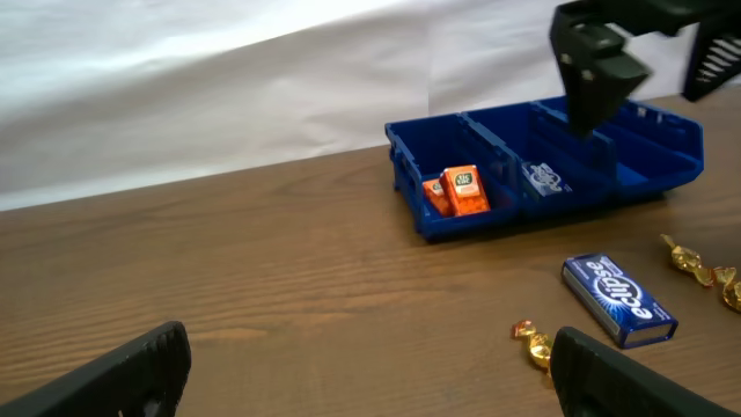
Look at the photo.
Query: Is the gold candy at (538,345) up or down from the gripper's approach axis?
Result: It's down.
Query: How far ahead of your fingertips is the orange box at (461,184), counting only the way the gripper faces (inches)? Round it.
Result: Around 12 inches to go.
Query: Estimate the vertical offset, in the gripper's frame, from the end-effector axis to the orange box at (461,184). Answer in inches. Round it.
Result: You'd move 3 inches down.
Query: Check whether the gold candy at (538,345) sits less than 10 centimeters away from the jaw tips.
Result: nope
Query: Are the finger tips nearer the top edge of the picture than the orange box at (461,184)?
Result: Nope.
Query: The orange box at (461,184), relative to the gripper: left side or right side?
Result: Right, that's it.
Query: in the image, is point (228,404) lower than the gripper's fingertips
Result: Yep.
